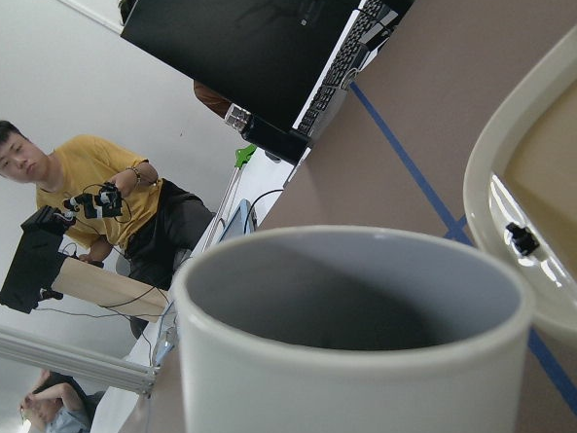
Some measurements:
Depth of the surface at (x=105, y=275) from the viewer (metres)? 1.71 m or so.
Depth to the surface at (x=45, y=90), please. [metres] 2.54 m.
The surface at (x=349, y=34) vs the surface at (x=133, y=189), which is nearer the lens? It looks like the surface at (x=349, y=34) is nearer.
Give the depth of the surface at (x=321, y=342) relative to the camera. [metres] Around 0.15 m.
Is the surface at (x=69, y=146) more than 3 m from where the picture was taken? no
In this picture, how far from the camera is the surface at (x=342, y=142) (metres)? About 0.68 m from the camera.
How far is it from the surface at (x=45, y=90) over to the surface at (x=69, y=146) (metres)? roughly 0.72 m
